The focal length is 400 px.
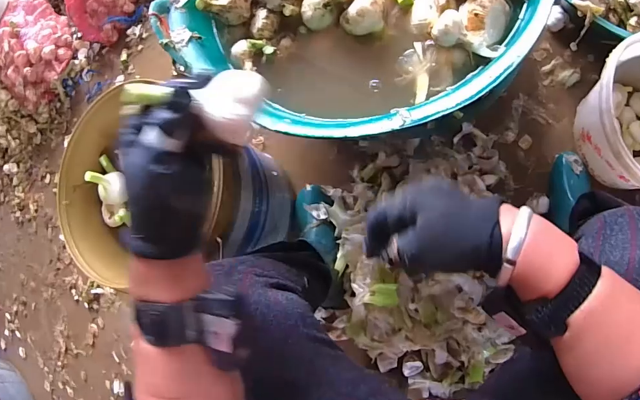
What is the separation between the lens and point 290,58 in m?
0.497

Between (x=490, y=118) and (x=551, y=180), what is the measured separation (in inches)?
6.80

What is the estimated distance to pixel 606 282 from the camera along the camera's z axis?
8.80 inches

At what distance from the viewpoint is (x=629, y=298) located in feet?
0.693

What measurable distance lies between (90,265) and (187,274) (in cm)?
33.1

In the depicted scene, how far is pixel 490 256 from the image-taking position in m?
0.251

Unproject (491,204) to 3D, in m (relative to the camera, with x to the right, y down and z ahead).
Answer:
(0.118, 0.006, 0.258)

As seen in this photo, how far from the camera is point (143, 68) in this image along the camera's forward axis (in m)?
1.009

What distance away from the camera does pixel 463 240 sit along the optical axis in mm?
250

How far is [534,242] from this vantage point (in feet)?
0.797

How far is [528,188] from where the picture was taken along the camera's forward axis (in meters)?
0.685

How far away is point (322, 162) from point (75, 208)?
1.603ft

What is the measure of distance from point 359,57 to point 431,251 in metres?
0.294

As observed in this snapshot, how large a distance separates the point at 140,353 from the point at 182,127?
18.7cm

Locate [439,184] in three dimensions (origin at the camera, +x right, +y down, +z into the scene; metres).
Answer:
(0.090, -0.010, 0.293)

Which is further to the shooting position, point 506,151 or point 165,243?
point 506,151

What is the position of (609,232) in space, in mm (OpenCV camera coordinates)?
(262, 40, 294)

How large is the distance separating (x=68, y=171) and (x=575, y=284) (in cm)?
68.5

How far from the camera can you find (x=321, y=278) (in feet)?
1.927
